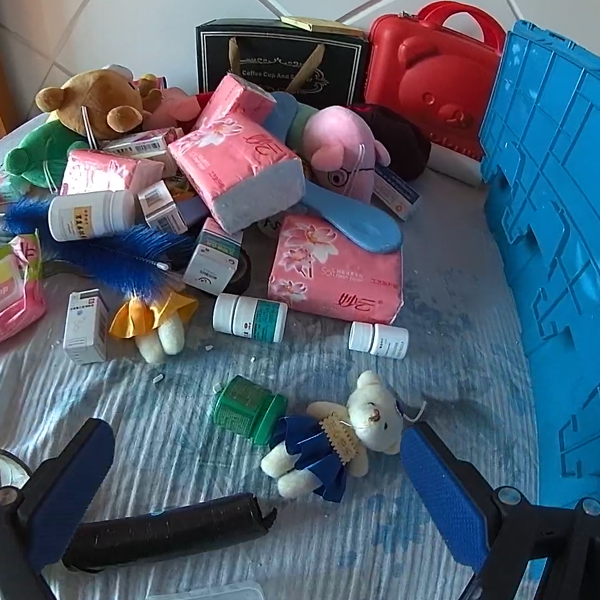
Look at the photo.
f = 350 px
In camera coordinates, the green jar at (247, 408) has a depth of 23 cm.
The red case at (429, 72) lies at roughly 37 cm from the camera.
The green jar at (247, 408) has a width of 4 cm.
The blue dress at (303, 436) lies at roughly 22 cm from the camera.
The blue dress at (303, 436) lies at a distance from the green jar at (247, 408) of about 4 cm.
